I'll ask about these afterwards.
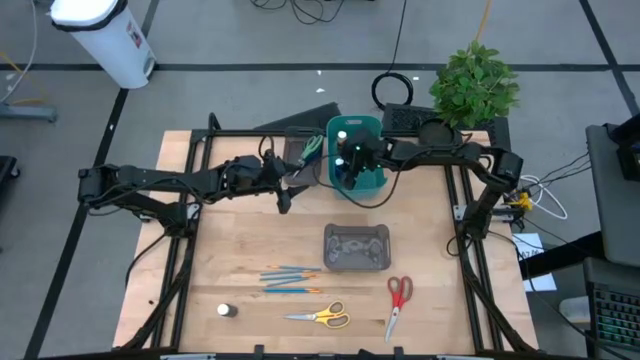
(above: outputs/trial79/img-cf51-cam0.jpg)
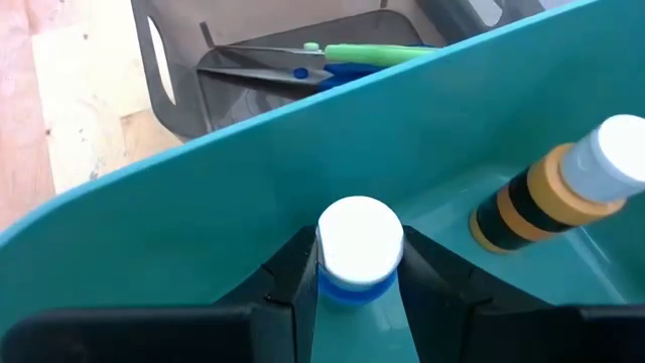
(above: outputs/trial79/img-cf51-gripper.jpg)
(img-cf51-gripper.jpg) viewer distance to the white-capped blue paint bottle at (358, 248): 9 centimetres
